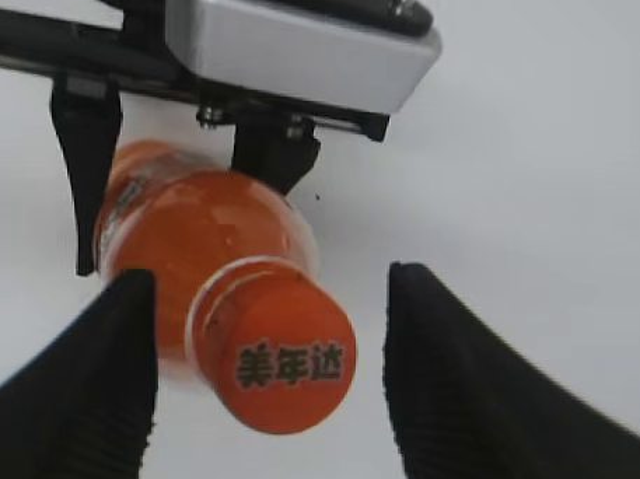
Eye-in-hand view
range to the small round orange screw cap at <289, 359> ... 136 mm.
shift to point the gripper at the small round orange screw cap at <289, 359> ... Right: 3 mm and down: 16 mm.
